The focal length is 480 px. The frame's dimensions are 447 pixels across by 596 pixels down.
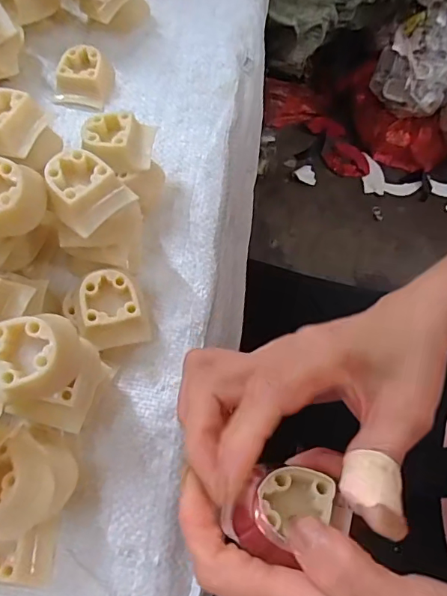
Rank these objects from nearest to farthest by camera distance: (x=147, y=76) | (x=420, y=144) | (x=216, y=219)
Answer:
(x=216, y=219) < (x=147, y=76) < (x=420, y=144)

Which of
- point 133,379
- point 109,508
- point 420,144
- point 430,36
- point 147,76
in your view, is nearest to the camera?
point 109,508

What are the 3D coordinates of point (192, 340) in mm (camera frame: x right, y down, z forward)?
(-18, 25, 281)

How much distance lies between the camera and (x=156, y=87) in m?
0.361

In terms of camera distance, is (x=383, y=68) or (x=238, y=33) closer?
(x=238, y=33)

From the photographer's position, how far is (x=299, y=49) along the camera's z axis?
41.22 inches

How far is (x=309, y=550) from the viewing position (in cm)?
15.9

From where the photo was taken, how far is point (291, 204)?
46.15 inches

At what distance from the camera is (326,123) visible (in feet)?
4.165

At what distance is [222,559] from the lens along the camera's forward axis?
0.169 m

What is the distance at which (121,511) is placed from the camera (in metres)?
0.238

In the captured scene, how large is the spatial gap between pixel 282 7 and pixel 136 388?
98.1cm

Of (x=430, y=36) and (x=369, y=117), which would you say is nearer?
(x=430, y=36)

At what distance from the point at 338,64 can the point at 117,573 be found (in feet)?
4.114

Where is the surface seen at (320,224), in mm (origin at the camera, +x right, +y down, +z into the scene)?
(227, -171, 1158)

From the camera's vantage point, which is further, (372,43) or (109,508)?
(372,43)

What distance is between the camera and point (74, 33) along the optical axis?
0.388m

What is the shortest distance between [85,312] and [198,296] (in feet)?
0.227

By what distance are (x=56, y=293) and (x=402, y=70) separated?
103.5 cm

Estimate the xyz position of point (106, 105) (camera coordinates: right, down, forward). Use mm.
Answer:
(-84, -137, 356)

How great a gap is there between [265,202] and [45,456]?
1010 mm

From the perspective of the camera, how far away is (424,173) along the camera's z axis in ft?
3.969

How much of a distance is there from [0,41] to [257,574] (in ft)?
1.199
